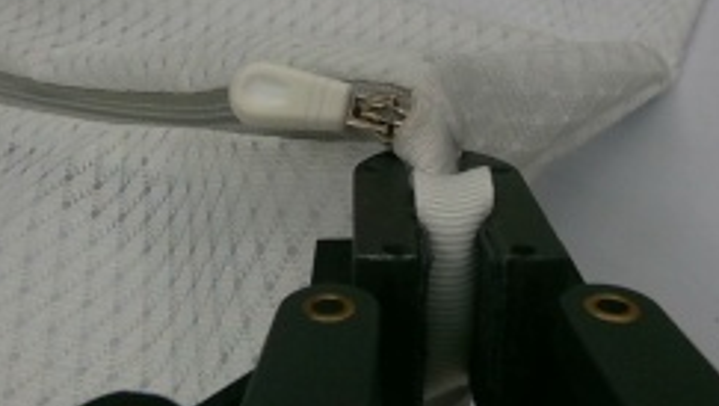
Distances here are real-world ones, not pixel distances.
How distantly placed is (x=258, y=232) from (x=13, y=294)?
5.7 centimetres

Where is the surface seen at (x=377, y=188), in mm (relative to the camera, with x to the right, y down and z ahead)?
(3, -2, 91)

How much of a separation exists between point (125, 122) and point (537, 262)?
137 mm

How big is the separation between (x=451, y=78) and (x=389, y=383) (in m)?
0.06

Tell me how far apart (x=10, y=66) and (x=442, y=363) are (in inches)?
6.72

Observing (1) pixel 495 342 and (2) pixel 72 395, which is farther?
(2) pixel 72 395

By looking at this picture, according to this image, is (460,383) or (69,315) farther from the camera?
(69,315)

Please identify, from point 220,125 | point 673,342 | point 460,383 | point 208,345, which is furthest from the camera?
point 220,125

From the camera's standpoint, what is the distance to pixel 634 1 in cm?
22.7

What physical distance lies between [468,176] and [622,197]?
0.10m

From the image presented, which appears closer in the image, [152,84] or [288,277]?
[288,277]

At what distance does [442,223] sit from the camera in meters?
0.09

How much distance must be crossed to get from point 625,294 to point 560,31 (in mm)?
168

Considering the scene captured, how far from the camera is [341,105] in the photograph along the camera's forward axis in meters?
0.10

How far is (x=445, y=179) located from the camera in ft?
0.30

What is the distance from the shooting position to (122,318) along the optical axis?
14.2cm

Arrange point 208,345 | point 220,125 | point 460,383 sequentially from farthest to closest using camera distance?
point 220,125, point 208,345, point 460,383

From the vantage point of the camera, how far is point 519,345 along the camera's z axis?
0.08m

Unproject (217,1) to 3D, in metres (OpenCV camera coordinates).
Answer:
(-0.040, -0.057, 0.179)

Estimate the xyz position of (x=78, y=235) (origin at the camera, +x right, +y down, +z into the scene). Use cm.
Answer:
(-7.0, 0.8, 16.3)

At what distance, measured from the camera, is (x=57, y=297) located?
148 mm

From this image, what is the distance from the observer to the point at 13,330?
0.484 ft

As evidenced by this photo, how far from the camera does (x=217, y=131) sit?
173 mm
